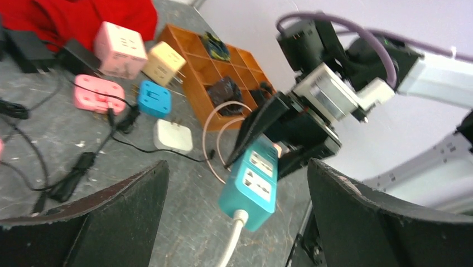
Input: If I put my fingers on the right side of the blue plug at <155, 94>, from the camera's view, are they between the blue plug at <155, 94> and the black adapter at <79, 61>?
A: no
B: yes
Output: A
Input: If the blue plug at <155, 94> were pushed straight away from the black adapter at <79, 61>, which way would it move from the camera's view, right or left?
A: left
B: right
Output: B
